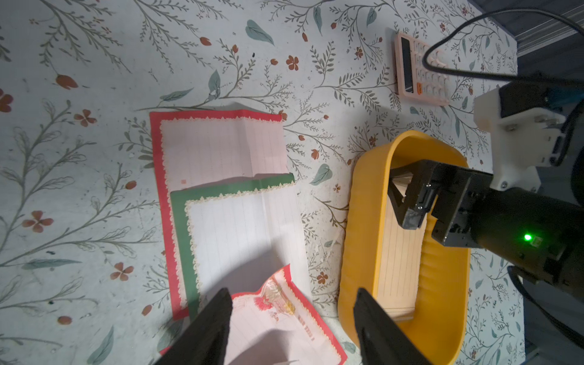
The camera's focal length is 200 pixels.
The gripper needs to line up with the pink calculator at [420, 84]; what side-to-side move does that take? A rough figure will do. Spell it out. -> nineteen centimetres right
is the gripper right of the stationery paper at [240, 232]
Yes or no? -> yes
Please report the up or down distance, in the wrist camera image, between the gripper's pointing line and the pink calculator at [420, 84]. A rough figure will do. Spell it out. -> seven centimetres up
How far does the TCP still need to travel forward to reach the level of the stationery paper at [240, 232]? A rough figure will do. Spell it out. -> nine centimetres
